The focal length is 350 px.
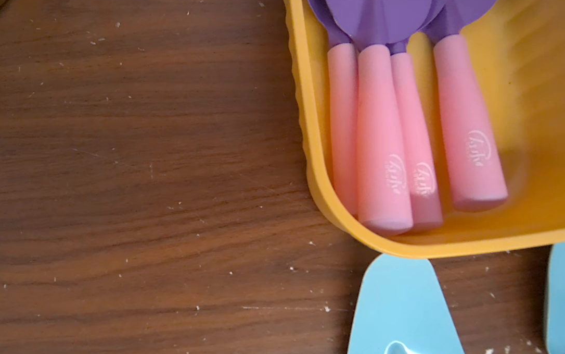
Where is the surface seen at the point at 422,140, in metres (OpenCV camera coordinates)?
(0.080, -0.019, 0.225)

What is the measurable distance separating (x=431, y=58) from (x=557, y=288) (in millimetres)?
156

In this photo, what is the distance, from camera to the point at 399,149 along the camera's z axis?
0.200 m

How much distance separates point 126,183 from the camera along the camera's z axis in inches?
8.61

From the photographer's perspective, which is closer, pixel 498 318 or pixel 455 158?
pixel 455 158

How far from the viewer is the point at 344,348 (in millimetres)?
230

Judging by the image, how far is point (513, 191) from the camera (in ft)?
0.826

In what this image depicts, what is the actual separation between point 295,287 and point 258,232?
41 mm

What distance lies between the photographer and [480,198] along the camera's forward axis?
21.2cm

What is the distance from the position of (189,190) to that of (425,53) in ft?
0.592

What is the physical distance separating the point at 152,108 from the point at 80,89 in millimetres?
51

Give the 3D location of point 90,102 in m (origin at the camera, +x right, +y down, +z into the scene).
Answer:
(-0.131, -0.047, 0.221)

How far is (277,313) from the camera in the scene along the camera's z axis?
8.85 inches

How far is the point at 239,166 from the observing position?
0.232m

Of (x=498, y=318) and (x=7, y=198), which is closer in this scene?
(x=7, y=198)

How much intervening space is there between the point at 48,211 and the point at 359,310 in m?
0.207

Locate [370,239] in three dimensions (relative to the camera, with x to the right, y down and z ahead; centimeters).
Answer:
(4.0, 2.8, 17.4)

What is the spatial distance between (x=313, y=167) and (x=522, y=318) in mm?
181

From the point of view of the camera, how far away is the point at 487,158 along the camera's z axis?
217 millimetres

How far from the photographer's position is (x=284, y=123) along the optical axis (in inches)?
9.48

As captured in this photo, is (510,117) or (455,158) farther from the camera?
(510,117)
